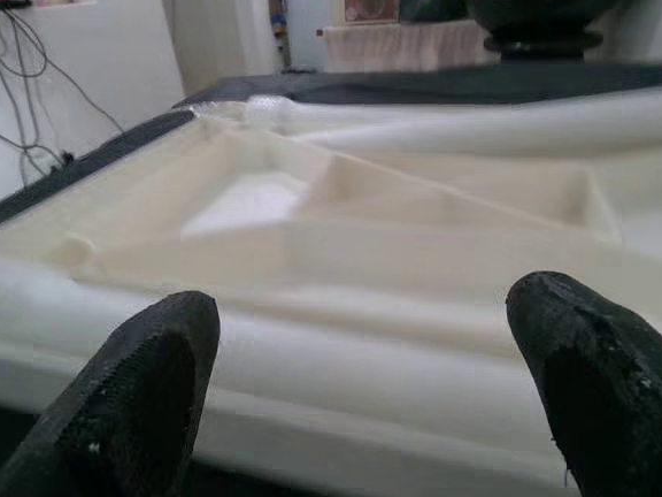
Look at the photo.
- What's the camera depth reading for the surface at (x=633, y=452)?
- Roughly 0.064 metres.
- distance camera the surface at (x=123, y=150)
- Close to 0.462 metres.
- how far away is the surface at (x=131, y=165) from the surface at (x=633, y=452)
- Approximately 0.348 metres.
- Work out how far the surface at (x=503, y=132) is from the camera's viewpoint.
- 0.299 metres from the camera.
- the surface at (x=297, y=143) vs the surface at (x=167, y=452), which is further away
- The surface at (x=297, y=143), it's more distant.
- What is the depth value of the surface at (x=131, y=165)?
- The surface at (x=131, y=165) sits about 0.343 metres away.
- Range to the surface at (x=20, y=343)?
- About 0.204 metres.
